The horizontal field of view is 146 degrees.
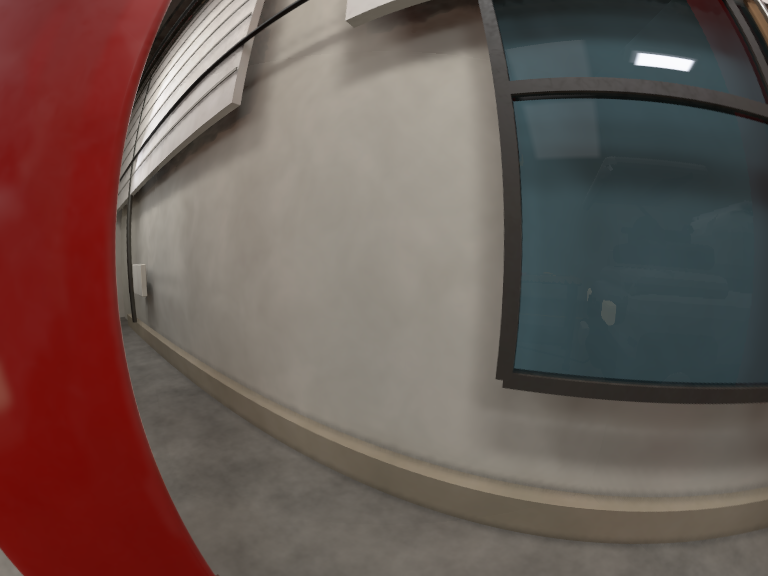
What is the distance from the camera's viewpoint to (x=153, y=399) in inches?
63.50

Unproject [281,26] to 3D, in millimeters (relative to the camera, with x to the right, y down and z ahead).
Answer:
(-641, -1634, 1303)

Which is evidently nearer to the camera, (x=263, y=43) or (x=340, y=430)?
(x=340, y=430)

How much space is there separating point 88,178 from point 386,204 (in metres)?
0.941

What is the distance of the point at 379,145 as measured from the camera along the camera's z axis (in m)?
1.033

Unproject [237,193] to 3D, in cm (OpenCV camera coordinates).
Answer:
(-84.6, -54.6, 154.1)

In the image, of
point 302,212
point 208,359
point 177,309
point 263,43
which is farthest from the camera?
point 177,309

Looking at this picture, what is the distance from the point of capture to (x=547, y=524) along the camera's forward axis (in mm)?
716

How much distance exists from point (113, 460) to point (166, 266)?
278.9 cm

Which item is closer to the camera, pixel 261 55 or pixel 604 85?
pixel 604 85

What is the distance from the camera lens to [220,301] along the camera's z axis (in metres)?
1.726

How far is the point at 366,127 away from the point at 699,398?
141.9 cm

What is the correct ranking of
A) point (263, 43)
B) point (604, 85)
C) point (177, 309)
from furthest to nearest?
point (177, 309) → point (263, 43) → point (604, 85)

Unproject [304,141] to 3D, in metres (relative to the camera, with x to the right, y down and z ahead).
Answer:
(-0.363, -0.669, 1.232)

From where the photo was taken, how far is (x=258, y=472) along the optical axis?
1132mm

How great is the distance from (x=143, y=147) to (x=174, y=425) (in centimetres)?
300.8

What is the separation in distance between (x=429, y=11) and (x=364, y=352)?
56.30 inches

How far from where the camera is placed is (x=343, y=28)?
1.069 m

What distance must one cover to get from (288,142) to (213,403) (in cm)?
170.8

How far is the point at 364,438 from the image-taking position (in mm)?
1197

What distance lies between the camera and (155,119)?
2.187m

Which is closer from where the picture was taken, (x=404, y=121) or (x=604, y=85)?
(x=604, y=85)

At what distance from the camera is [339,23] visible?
3.537 ft
